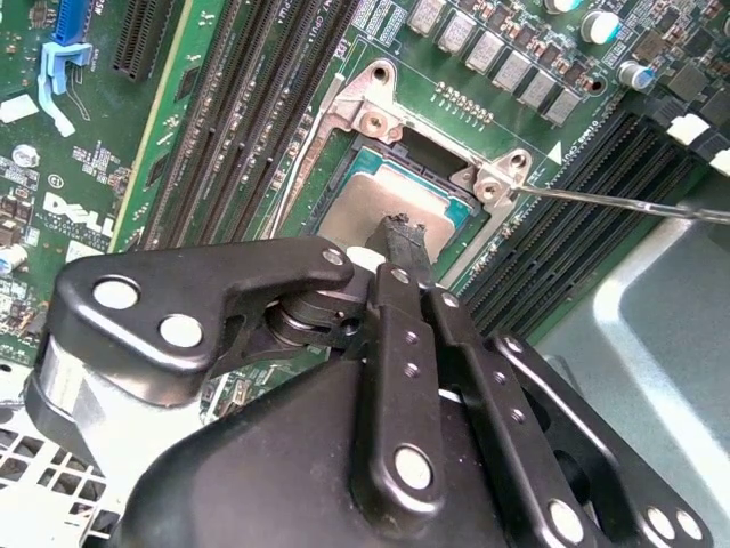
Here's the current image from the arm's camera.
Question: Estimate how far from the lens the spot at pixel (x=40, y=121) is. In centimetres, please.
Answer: Around 14.8cm

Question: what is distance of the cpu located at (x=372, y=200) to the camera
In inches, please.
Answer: Around 6.1in

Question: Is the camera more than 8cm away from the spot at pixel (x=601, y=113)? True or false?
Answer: True

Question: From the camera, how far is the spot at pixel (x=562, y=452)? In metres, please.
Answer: Around 0.103m

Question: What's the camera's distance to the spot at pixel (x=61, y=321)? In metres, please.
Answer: Around 0.064m

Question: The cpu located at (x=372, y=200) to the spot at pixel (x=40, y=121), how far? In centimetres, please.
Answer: Around 11.3cm

